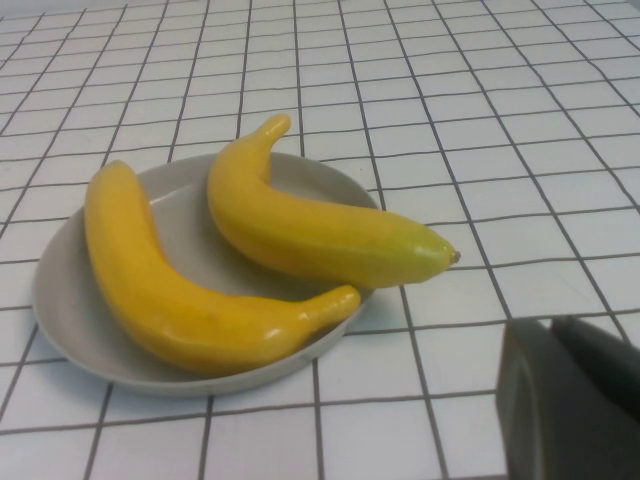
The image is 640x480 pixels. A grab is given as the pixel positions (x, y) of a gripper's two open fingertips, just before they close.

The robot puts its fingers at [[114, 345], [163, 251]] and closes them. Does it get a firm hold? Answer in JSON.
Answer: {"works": false, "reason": "too_narrow"}

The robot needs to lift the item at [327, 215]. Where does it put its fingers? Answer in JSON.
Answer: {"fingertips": [[72, 316], [203, 263]]}

